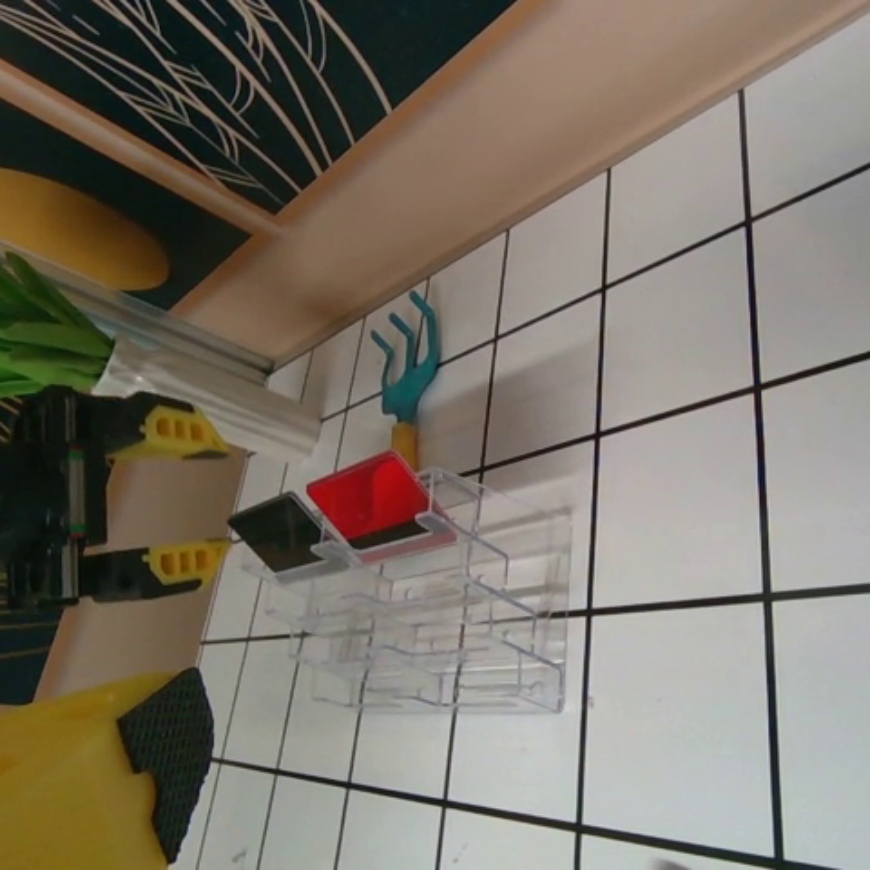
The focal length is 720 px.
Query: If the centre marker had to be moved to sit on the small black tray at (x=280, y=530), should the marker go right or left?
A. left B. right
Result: A
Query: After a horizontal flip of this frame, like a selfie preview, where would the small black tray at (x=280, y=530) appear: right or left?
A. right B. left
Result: A
